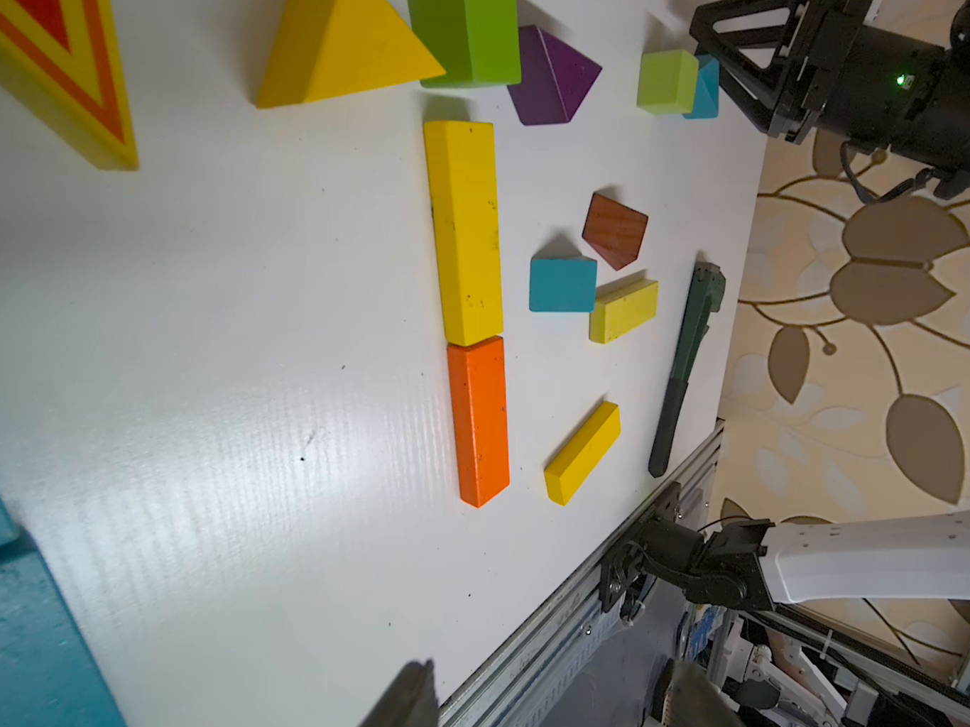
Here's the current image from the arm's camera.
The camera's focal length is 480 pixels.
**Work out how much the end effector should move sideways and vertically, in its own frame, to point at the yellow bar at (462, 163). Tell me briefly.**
It's 3.9 cm left and 8.7 cm up.

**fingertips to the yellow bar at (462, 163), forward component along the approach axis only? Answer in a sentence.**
For the fingertips to be even with the yellow bar at (462, 163), the arm must advance 16.8 cm.

